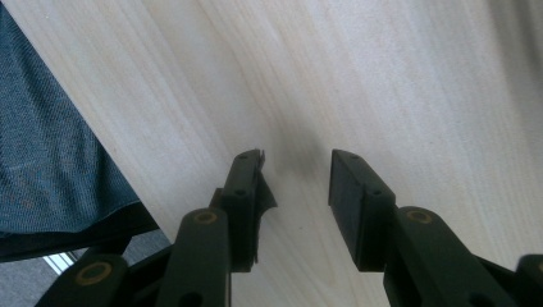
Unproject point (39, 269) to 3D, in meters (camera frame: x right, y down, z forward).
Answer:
(-0.768, 0.385, 0.916)

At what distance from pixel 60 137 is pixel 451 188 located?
0.694 feet

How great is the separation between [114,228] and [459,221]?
28.7cm

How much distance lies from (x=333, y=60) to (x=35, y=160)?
0.591 ft

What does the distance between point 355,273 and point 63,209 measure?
18.9 cm

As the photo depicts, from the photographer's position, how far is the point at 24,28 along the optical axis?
0.114m

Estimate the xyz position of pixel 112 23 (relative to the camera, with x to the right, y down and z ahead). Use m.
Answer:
(-0.064, -0.052, 0.111)

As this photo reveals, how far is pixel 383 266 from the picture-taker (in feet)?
0.243

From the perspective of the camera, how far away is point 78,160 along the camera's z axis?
17.0cm

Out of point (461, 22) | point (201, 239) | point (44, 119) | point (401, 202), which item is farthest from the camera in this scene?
point (44, 119)

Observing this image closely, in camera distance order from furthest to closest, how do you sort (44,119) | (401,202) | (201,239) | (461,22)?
(44,119)
(401,202)
(461,22)
(201,239)

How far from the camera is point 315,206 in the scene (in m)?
0.129

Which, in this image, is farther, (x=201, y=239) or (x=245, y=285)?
(x=245, y=285)

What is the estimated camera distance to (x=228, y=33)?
0.110m

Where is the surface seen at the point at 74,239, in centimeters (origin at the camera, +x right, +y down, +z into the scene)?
(-20.4, 9.0, 28.8)

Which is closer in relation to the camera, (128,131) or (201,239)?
(201,239)

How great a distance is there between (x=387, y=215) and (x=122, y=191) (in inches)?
7.59

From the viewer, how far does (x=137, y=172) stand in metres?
0.129

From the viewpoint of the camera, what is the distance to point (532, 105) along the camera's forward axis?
0.367ft

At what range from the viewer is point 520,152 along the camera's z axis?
117mm

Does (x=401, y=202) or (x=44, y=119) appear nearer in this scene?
(x=401, y=202)

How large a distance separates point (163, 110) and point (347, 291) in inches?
4.96

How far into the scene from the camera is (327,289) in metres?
0.142
